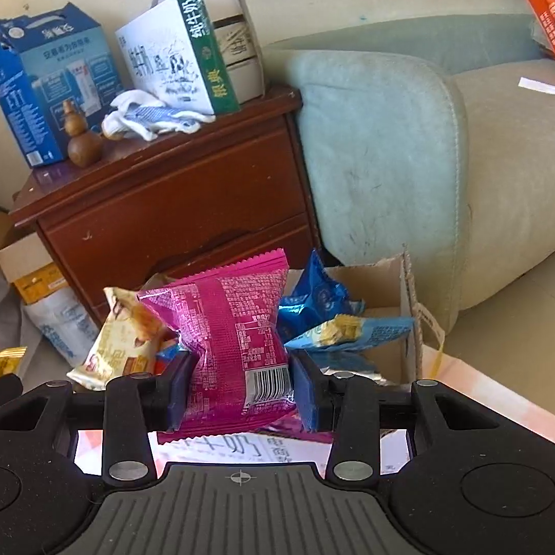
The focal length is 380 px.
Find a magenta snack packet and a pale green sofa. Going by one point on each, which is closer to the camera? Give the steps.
Magenta snack packet: pixel (229, 338), depth ~ 12.7 cm
Pale green sofa: pixel (447, 158), depth ~ 34.5 cm
Depths: 12.7 < 34.5
Closer: magenta snack packet
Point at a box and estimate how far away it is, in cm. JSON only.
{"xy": [408, 282], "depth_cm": 29.5}
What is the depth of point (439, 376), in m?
0.303
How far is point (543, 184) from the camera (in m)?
0.449
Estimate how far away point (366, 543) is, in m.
0.040
